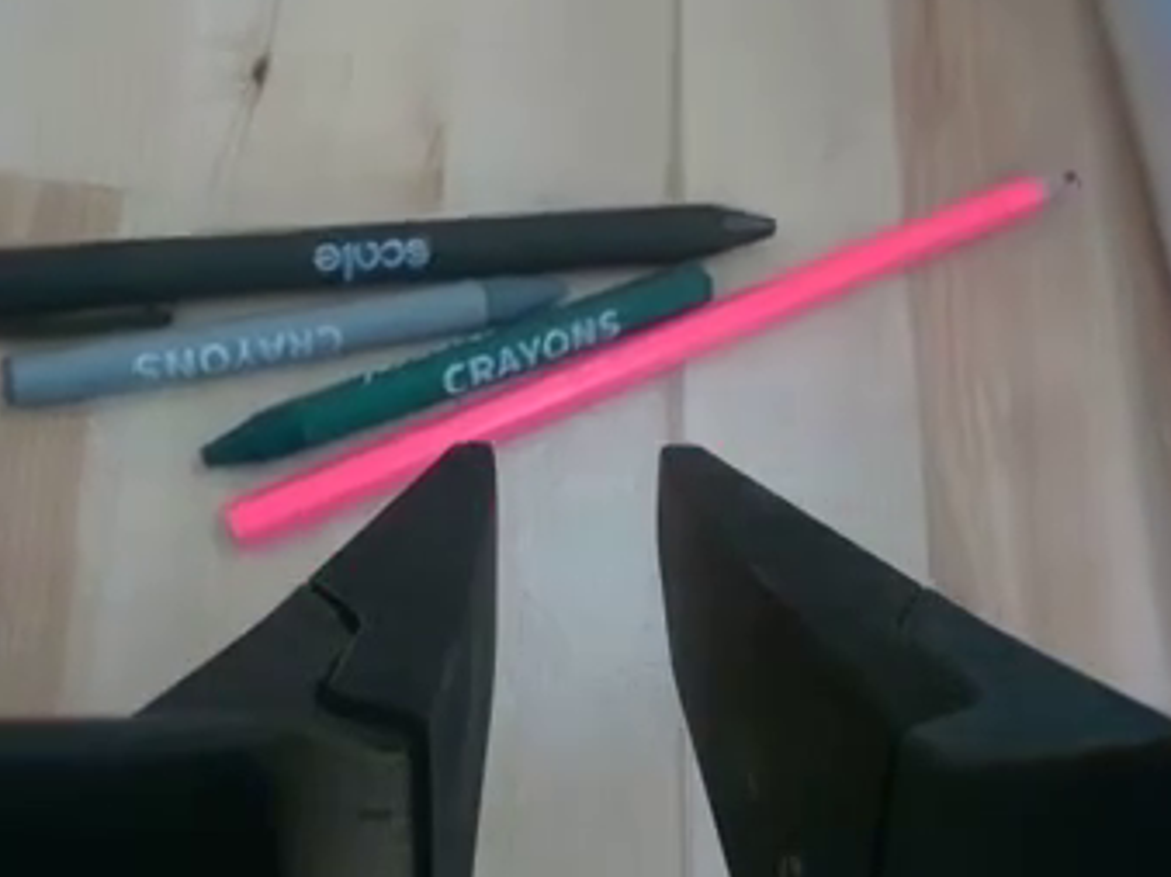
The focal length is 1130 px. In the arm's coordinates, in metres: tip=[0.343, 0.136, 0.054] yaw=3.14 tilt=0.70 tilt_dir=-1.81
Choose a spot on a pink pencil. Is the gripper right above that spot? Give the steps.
Pink pencil: pixel (317, 493)
Spot straight below the gripper: (451, 557)
Error right in the picture ≈ -0.021 m
Error up in the picture ≈ 0.009 m
Picture right, in the arm's axes = (cos(yaw), sin(yaw)) = (cos(3.14), sin(3.14)) = (-1.000, 0.002)
Picture up, in the arm's axes = (-sin(yaw), cos(yaw)) = (-0.002, -1.000)
Move = error right × picture right + error up × picture up = -0.021 × (-1.000, 0.002) + 0.009 × (-0.002, -1.000) = (0.021, -0.009) m
New position = tip + move = (0.343, 0.136) + (0.021, -0.009) = (0.364, 0.127) m
Distance to move = √(0.021² + (-0.009)²) = 0.023 m
Lined up (within 0.02 m)? 0.023 ≥ 0.02, so no
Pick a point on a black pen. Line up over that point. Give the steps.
Black pen: pixel (109, 272)
Spot straight below the gripper: (451, 557)
Error right in the picture ≈ -0.054 m
Error up in the picture ≈ 0.041 m
Picture right, in the arm's axes = (cos(yaw), sin(yaw)) = (cos(3.14), sin(3.14)) = (-1.000, 0.002)
Picture up, in the arm's axes = (-sin(yaw), cos(yaw)) = (-0.002, -1.000)
Move = error right × picture right + error up × picture up = -0.054 × (-1.000, 0.002) + 0.041 × (-0.002, -1.000) = (0.054, -0.041) m
New position = tip + move = (0.343, 0.136) + (0.054, -0.041) = (0.397, 0.095) m
Distance to move = √(0.054² + (-0.041)²) = 0.068 m
Lined up before the move (within 0.02 m)? 0.068 ≥ 0.02, so no
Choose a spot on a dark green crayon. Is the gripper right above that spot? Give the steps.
Dark green crayon: pixel (365, 403)
Spot straight below the gripper: (451, 557)
Error right in the picture ≈ -0.014 m
Error up in the picture ≈ 0.023 m
Picture right, in the arm's axes = (cos(yaw), sin(yaw)) = (cos(3.14), sin(3.14)) = (-1.000, 0.002)
Picture up, in the arm's axes = (-sin(yaw), cos(yaw)) = (-0.002, -1.000)
Move = error right × picture right + error up × picture up = -0.014 × (-1.000, 0.002) + 0.023 × (-0.002, -1.000) = (0.014, -0.023) m
New position = tip + move = (0.343, 0.136) + (0.014, -0.023) = (0.357, 0.113) m
Distance to move = √(0.014² + (-0.023)²) = 0.027 m
Lined up (within 0.02 m)? 0.027 ≥ 0.02, so no
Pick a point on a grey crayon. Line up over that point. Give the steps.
Grey crayon: pixel (133, 362)
Spot straight below the gripper: (451, 557)
Error right in the picture ≈ -0.049 m
Error up in the picture ≈ 0.028 m
Picture right, in the arm's axes = (cos(yaw), sin(yaw)) = (cos(3.14), sin(3.14)) = (-1.000, 0.002)
Picture up, in the arm's axes = (-sin(yaw), cos(yaw)) = (-0.002, -1.000)
Move = error right × picture right + error up × picture up = -0.049 × (-1.000, 0.002) + 0.028 × (-0.002, -1.000) = (0.049, -0.028) m
New position = tip + move = (0.343, 0.136) + (0.049, -0.028) = (0.392, 0.108) m
Distance to move = √(0.049² + (-0.028)²) = 0.056 m
Lined up before the move (within 0.02 m)? 0.056 ≥ 0.02, so no
